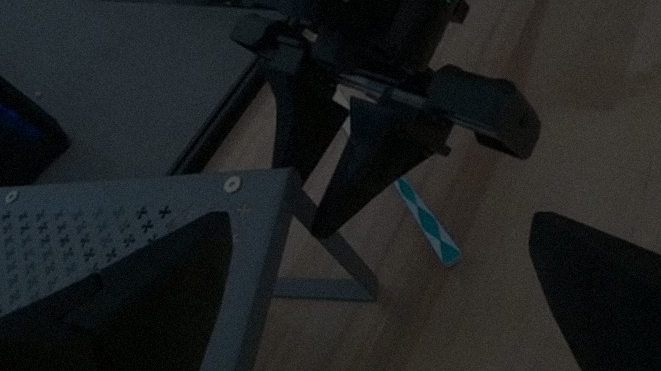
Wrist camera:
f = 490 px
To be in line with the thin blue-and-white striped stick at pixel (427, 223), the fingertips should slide 5.2 centimetres right.
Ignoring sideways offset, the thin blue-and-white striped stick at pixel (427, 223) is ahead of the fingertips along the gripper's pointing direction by 21.9 centimetres.
